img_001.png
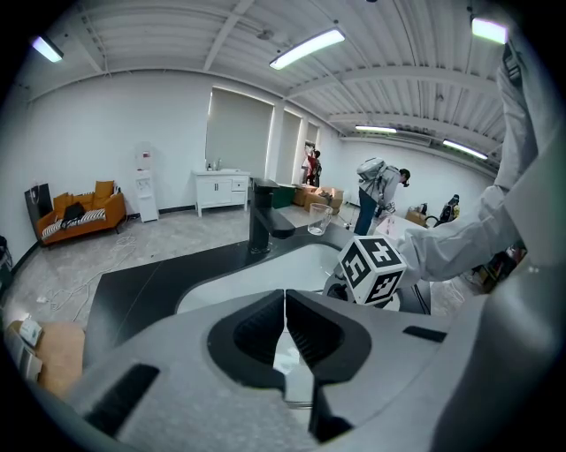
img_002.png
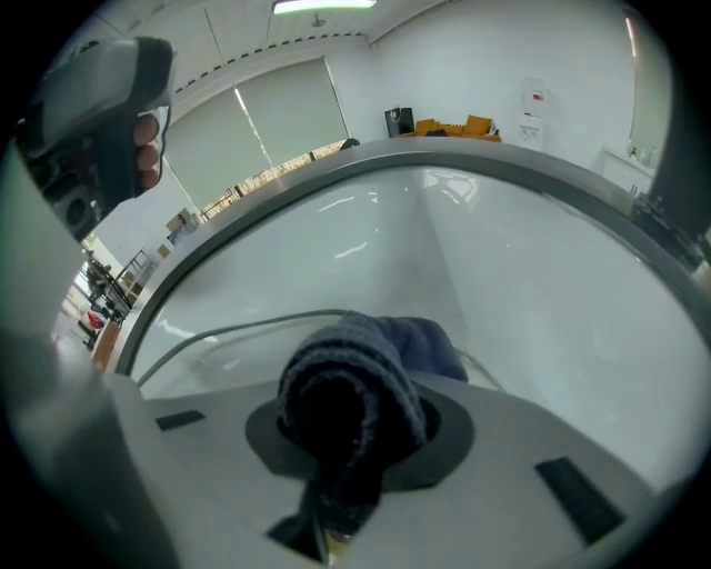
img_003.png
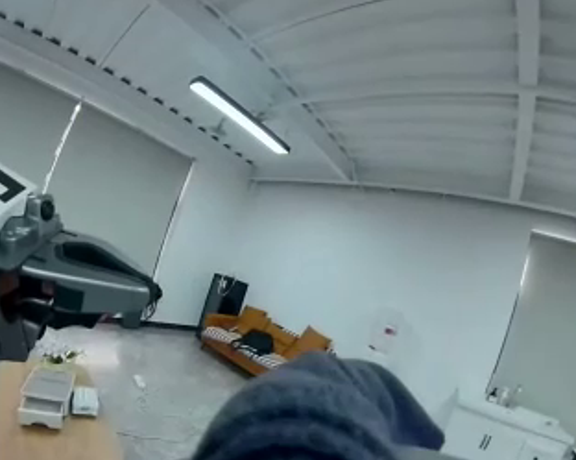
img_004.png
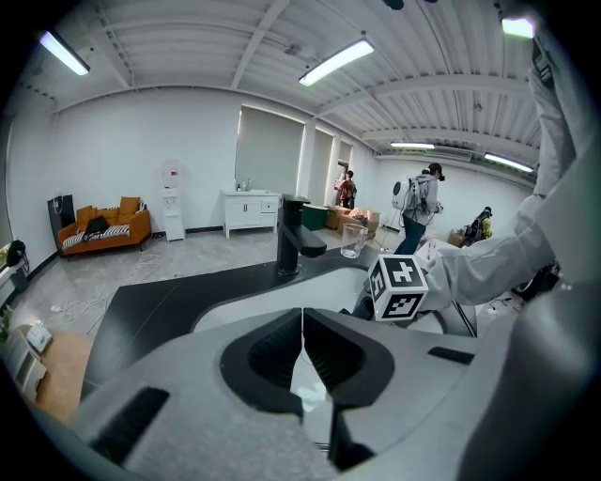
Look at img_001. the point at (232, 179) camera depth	2.27 m
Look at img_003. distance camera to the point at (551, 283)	1.92 m
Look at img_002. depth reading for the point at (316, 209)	0.13 m
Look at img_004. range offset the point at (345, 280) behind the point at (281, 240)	0.09 m
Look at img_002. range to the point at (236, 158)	2.16 m
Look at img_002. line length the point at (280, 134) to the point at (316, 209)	3.69 m
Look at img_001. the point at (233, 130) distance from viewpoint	2.33 m
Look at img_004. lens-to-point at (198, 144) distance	1.81 m
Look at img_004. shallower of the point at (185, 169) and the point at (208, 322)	the point at (208, 322)
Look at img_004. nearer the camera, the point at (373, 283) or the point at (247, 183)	the point at (373, 283)
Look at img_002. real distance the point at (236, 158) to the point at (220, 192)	0.70 m
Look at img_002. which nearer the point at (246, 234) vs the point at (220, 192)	the point at (246, 234)
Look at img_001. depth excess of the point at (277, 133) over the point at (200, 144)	0.89 m
